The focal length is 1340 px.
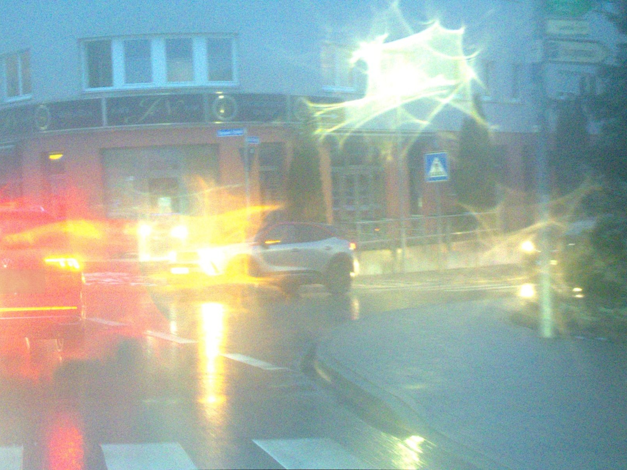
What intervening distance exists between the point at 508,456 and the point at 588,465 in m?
0.61

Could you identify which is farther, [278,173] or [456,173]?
[278,173]

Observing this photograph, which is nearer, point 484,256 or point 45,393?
point 45,393

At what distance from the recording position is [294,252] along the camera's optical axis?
86.6 feet

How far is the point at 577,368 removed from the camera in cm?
1145

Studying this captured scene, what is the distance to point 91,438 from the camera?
13518 mm

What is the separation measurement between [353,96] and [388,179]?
9.83ft

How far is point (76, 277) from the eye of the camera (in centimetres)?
1352

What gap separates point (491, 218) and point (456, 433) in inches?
1274

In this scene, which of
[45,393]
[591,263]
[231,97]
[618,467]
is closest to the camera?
[618,467]

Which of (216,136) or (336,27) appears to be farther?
(336,27)

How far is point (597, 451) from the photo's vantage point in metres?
8.38

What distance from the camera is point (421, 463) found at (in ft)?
27.4

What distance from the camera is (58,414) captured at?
44.2 feet

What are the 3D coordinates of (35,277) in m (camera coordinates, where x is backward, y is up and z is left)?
(-13.46, -0.43, 2.80)

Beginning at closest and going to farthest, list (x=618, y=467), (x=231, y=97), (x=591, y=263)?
(x=618, y=467) → (x=591, y=263) → (x=231, y=97)

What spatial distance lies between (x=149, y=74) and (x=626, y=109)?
19.2 meters

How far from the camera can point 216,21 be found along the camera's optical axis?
112 ft

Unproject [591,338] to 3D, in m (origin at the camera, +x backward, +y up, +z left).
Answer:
(-13.75, -1.05, -2.84)

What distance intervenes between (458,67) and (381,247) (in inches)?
351

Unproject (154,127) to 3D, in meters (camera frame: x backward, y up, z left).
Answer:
(-34.05, 2.71, 4.05)

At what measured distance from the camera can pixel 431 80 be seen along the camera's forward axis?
4108cm

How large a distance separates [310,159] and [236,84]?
2716 mm
